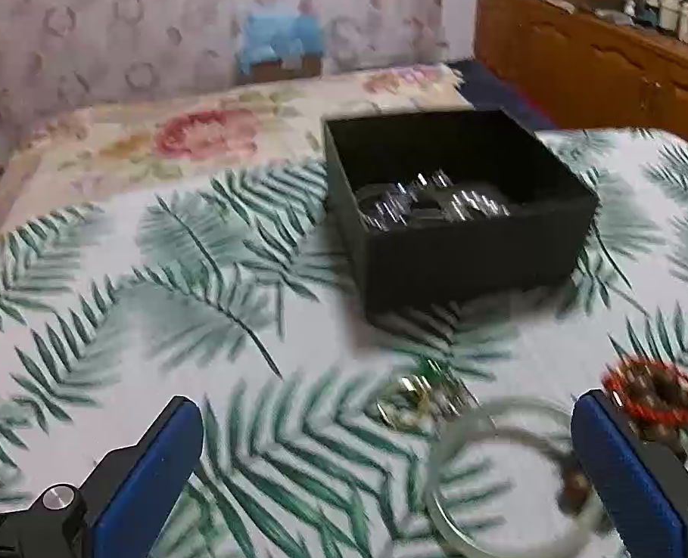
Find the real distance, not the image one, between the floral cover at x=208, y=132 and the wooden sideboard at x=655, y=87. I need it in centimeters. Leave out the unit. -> 135.6
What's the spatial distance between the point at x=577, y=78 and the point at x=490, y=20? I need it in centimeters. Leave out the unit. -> 66.0
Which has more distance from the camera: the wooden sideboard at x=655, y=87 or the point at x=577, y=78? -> point at x=577, y=78
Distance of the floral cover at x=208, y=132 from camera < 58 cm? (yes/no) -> no
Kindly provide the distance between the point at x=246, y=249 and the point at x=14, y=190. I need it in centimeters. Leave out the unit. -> 92.0
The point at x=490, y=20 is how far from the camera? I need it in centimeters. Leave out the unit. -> 190.9
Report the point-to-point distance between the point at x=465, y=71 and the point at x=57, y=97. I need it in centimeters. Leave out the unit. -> 172.9
